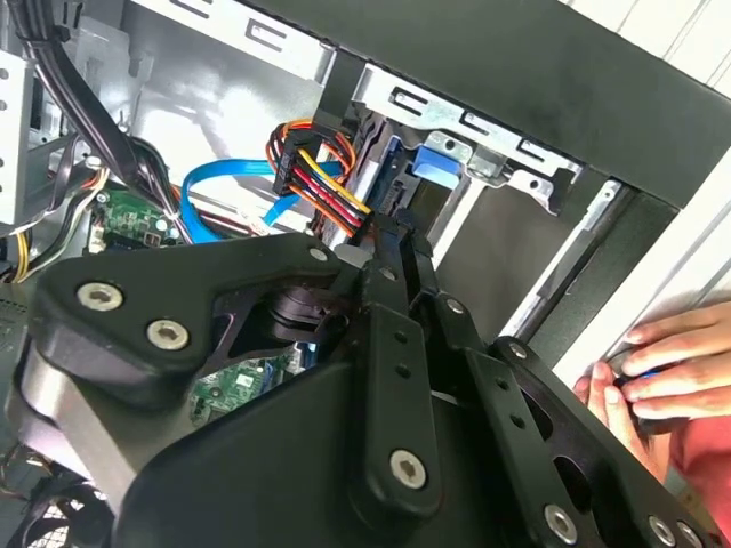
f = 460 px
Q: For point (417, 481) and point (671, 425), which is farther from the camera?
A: point (671, 425)
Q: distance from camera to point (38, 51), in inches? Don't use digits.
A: six inches
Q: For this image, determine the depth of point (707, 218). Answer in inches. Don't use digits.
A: fourteen inches
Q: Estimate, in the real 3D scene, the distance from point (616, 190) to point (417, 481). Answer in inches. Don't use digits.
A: six inches
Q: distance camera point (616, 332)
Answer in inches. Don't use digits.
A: sixteen inches
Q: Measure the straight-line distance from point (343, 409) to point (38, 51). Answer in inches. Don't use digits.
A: seven inches
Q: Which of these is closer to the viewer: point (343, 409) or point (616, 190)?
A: point (343, 409)
